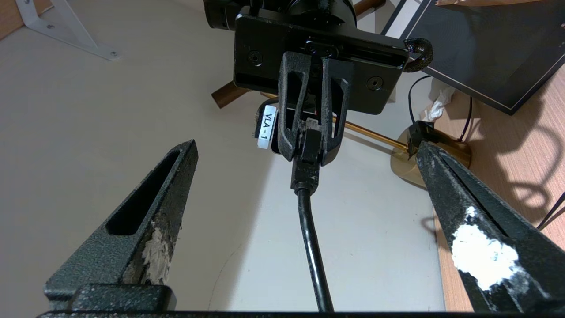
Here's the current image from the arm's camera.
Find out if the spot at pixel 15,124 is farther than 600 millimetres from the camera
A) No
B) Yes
A
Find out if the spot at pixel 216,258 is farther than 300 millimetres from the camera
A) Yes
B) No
A
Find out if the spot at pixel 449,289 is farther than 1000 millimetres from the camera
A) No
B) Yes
A
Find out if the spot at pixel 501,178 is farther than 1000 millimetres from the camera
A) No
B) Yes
A
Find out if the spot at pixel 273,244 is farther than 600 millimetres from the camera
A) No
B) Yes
A
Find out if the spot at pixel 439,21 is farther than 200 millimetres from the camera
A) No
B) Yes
B
